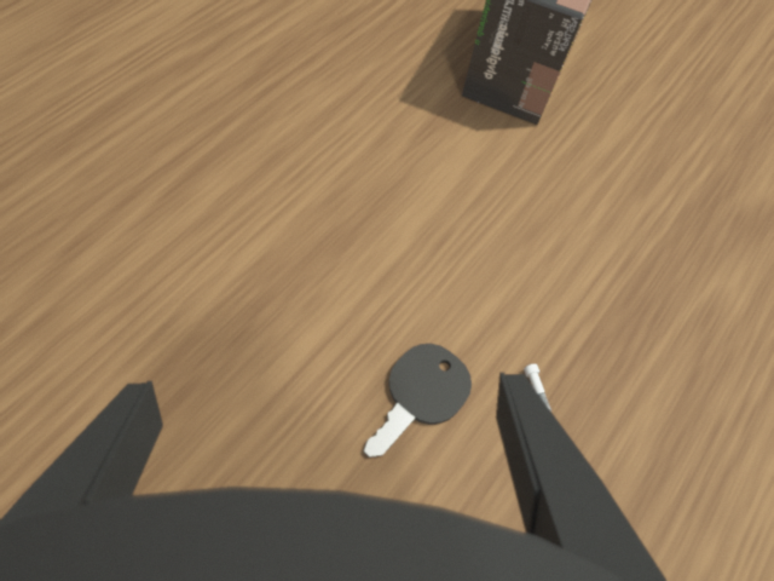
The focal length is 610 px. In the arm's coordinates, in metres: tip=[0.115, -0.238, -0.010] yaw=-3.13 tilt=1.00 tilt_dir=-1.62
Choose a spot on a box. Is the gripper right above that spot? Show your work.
Box: pixel (521, 53)
Going straight down, the gripper lands at: (329, 488)
Offset right in the picture ≈ 0.072 m
Offset up in the picture ≈ 0.157 m
Picture right, in the arm's axes = (cos(yaw), sin(yaw)) = (cos(-3.13), sin(-3.13)) = (-1.000, -0.012)
Picture up, in the arm's axes = (-sin(yaw), cos(yaw)) = (0.012, -1.000)
Move = offset right · picture right + offset up · picture up = 0.072 · (-1.000, -0.012) + 0.157 · (0.012, -1.000) = (-0.070, -0.158) m
Goal = tip + move = (0.115, -0.238) + (-0.070, -0.158) = (0.045, -0.396) m
Distance to move = √((-0.070)² + (-0.158)²) = 0.173 m
Lined up (within 0.02 m)? 0.173 ≥ 0.02, so no
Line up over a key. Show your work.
Key: pixel (422, 392)
Going straight down, the gripper lands at: (329, 488)
Offset right in the picture ≈ 0.029 m
Offset up in the picture ≈ 0.029 m
Picture right, in the arm's axes = (cos(yaw), sin(yaw)) = (cos(-3.13), sin(-3.13)) = (-1.000, -0.012)
Picture up, in the arm's axes = (-sin(yaw), cos(yaw)) = (0.012, -1.000)
Move = offset right · picture right + offset up · picture up = 0.029 · (-1.000, -0.012) + 0.029 · (0.012, -1.000) = (-0.029, -0.029) m
Goal = tip + move = (0.115, -0.238) + (-0.029, -0.029) = (0.086, -0.267) m
Distance to move = √((-0.029)² + (-0.029)²) = 0.041 m
Lined up already (within 0.02 m)? 0.041 ≥ 0.02, so no
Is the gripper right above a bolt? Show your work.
Bolt: pixel (536, 381)
Going straight down, the gripper lands at: (329, 488)
Offset right in the picture ≈ 0.068 m
Offset up in the picture ≈ 0.032 m
Picture right, in the arm's axes = (cos(yaw), sin(yaw)) = (cos(-3.13), sin(-3.13)) = (-1.000, -0.012)
Picture up, in the arm's axes = (-sin(yaw), cos(yaw)) = (0.012, -1.000)
Move = offset right · picture right + offset up · picture up = 0.068 · (-1.000, -0.012) + 0.032 · (0.012, -1.000) = (-0.068, -0.033) m
Goal = tip + move = (0.115, -0.238) + (-0.068, -0.033) = (0.047, -0.271) m
Distance to move = √((-0.068)² + (-0.033)²) = 0.076 m
Lined up (within 0.02 m)? 0.076 ≥ 0.02, so no
